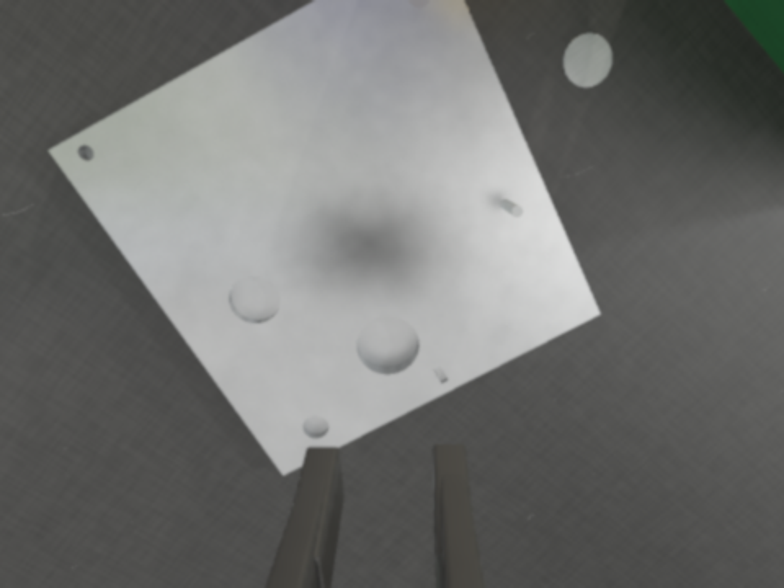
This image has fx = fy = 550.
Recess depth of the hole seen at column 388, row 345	1 cm
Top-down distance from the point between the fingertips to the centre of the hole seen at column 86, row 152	15 cm
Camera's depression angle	73 degrees
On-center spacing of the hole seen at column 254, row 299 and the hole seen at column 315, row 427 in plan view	8 cm
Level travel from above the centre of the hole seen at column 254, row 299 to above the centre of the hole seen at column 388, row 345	7 cm
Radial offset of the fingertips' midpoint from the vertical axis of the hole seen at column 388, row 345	2 cm
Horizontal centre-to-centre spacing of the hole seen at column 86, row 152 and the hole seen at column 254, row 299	10 cm
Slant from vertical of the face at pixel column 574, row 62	89 degrees
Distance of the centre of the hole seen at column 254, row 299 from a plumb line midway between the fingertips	6 cm
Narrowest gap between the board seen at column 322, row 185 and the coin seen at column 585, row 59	3 cm
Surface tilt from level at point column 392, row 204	0 degrees
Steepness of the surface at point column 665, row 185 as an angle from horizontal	0 degrees
